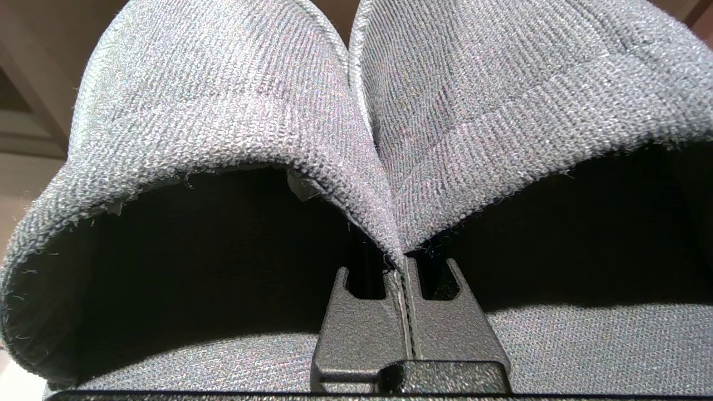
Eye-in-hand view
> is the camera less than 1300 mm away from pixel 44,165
yes
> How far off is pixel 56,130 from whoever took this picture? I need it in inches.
roughly 32.6 in
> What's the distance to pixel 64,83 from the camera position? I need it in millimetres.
roughly 803 mm
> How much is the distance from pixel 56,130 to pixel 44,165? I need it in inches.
roughly 4.6 in
